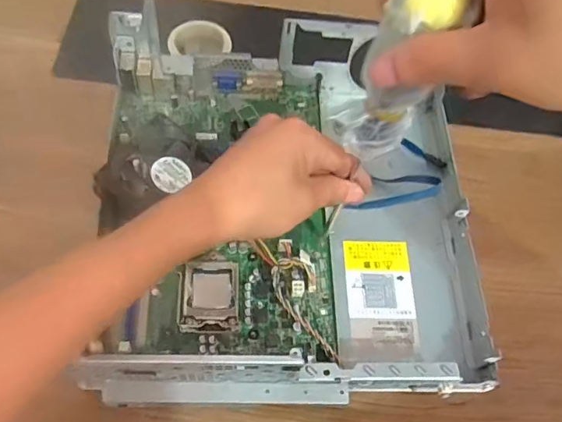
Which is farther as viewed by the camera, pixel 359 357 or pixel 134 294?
pixel 359 357

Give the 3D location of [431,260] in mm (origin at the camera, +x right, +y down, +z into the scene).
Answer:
(135, 47, 451)

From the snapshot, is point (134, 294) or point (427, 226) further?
point (427, 226)

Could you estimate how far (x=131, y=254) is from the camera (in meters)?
0.267

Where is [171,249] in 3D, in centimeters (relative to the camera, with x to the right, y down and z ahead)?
(-6.3, 2.2, 27.9)

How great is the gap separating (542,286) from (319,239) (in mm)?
199

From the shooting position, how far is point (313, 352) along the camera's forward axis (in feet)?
1.287

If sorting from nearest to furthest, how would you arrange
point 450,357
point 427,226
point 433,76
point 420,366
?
1. point 433,76
2. point 420,366
3. point 450,357
4. point 427,226

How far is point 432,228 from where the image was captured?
1.539 feet

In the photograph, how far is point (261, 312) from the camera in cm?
40.3

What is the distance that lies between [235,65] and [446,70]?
1.066 feet

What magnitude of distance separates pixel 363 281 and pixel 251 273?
0.101 metres

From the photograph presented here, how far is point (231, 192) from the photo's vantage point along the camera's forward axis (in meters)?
0.292

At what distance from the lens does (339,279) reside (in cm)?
43.4

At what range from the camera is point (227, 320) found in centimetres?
39.4

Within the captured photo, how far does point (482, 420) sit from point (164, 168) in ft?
1.082

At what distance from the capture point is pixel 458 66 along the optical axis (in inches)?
8.58

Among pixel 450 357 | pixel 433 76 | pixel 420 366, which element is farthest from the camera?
pixel 450 357

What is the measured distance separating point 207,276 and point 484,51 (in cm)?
27.2

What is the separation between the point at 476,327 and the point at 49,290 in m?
0.340

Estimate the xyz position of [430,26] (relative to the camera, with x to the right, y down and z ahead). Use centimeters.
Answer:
(6.4, -7.8, 22.9)

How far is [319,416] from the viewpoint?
1.232 feet

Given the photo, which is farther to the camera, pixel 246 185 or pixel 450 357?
pixel 450 357
